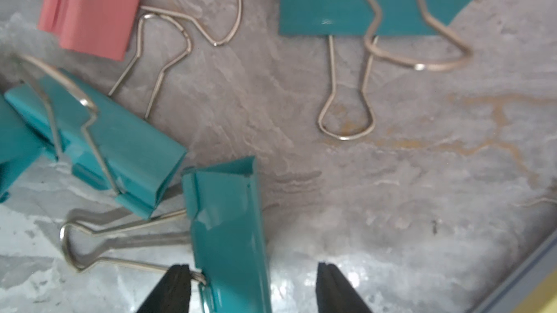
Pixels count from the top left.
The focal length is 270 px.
the teal binder clip located at (125, 159) camera distance - 8.2 centimeters
the teal binder clip located at (125, 159) breadth - 2.2 centimeters
object length the teal binder clip located at (125, 159) - 5.2 centimeters
the pink clip located at (90, 18) distance from the teal binder clip located at (125, 159) - 3.9 centimeters
